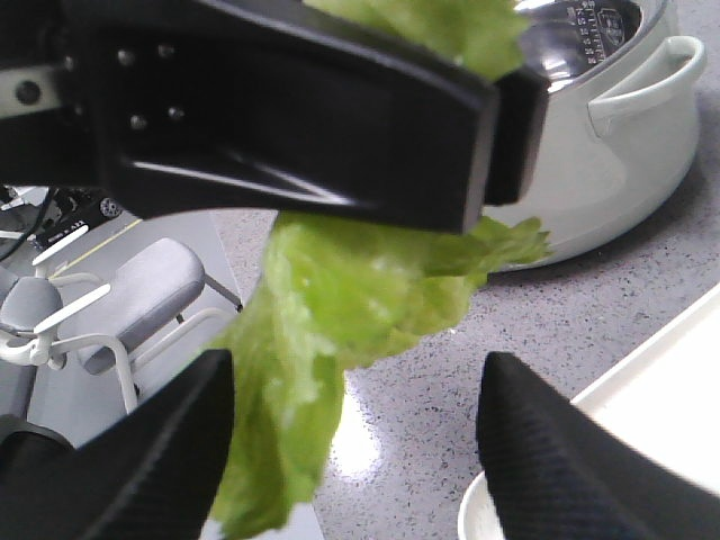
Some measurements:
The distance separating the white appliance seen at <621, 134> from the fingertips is 0.283 meters.
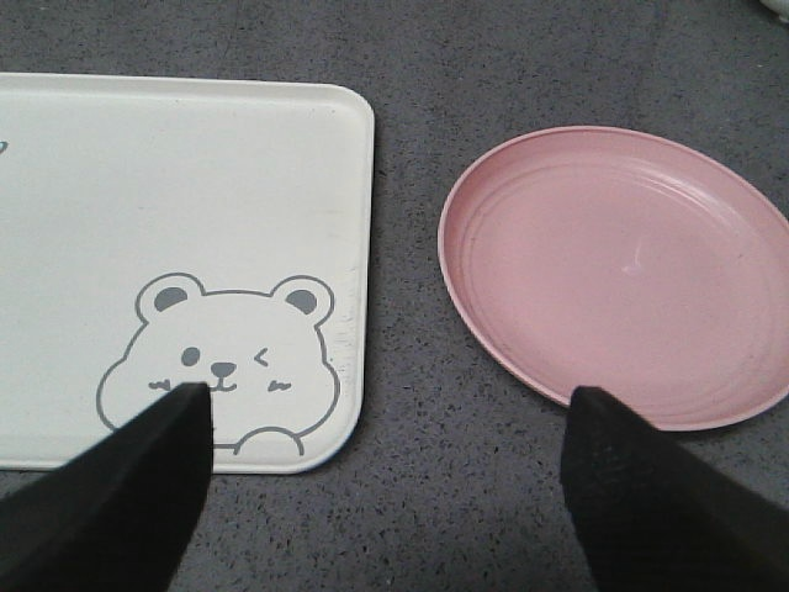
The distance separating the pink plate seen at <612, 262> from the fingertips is 0.264 meters.
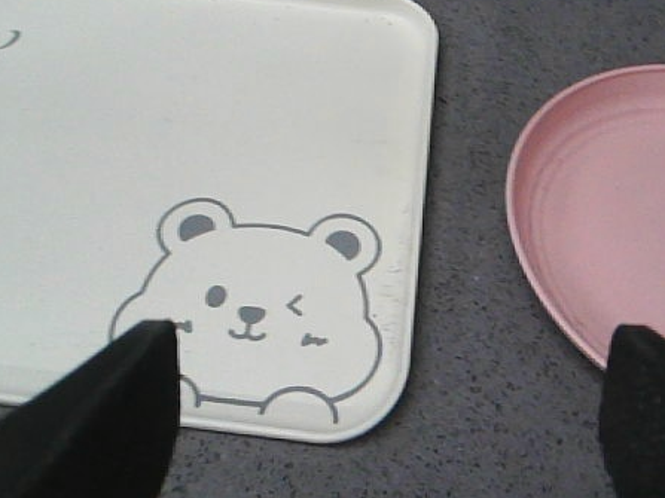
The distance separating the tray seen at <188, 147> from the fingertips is 0.281 meters.
